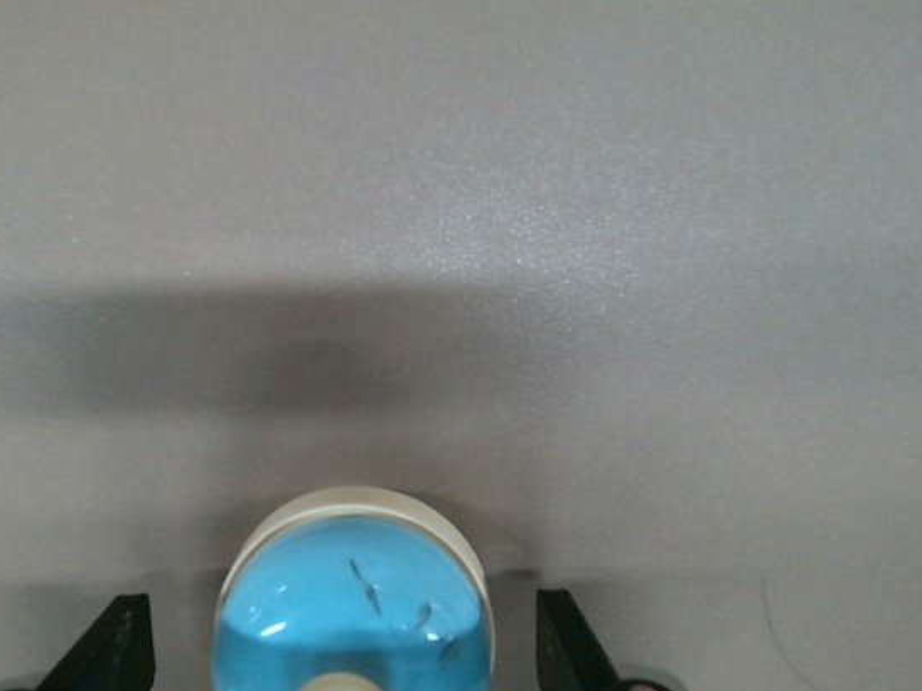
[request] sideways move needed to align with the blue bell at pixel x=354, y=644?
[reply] 0.5 cm to the right.
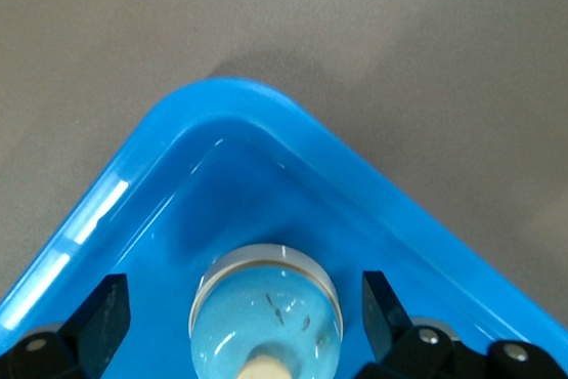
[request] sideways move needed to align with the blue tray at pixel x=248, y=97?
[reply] 0.3 cm to the right.
